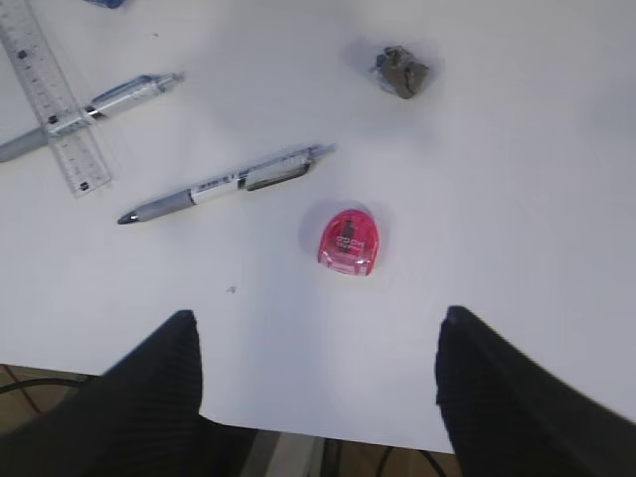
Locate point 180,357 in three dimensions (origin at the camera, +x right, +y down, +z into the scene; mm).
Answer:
(-29, 29, 103)

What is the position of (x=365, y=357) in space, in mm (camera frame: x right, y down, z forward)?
(31, 93, 330)

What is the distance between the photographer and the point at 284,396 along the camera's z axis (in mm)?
339

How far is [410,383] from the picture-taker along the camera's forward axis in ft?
1.077

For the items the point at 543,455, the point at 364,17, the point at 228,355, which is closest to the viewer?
the point at 543,455

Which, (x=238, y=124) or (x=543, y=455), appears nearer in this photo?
(x=543, y=455)

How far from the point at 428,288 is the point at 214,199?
0.154m

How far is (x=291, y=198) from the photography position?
324 millimetres

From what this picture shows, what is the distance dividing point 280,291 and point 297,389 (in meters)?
0.069

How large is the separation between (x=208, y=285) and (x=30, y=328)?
136 mm

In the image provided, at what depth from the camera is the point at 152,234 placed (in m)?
0.336

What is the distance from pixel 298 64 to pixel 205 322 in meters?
0.185

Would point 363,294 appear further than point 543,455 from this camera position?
Yes

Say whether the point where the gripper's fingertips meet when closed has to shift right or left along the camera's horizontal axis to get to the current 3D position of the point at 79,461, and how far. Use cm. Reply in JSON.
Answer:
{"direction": "left", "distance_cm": 3.0}

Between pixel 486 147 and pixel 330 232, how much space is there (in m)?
0.111

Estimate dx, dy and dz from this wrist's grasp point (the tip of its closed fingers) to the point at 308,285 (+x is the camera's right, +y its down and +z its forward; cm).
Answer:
(-0.6, 2.0, 20.7)

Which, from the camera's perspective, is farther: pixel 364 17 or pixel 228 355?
pixel 228 355

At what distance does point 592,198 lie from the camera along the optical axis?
0.303m

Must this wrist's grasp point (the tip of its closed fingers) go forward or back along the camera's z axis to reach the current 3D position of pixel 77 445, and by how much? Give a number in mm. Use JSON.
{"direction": "back", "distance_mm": 54}

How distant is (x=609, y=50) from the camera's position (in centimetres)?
29.3

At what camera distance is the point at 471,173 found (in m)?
0.309

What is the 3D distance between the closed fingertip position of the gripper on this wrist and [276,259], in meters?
0.210

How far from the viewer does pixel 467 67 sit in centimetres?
30.3

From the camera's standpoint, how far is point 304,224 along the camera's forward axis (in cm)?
32.5

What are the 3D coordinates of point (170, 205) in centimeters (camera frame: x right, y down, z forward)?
(-9.9, -0.9, 32.3)

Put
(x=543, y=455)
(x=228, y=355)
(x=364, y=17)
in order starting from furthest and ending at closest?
(x=228, y=355) > (x=364, y=17) > (x=543, y=455)

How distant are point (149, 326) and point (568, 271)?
281 millimetres
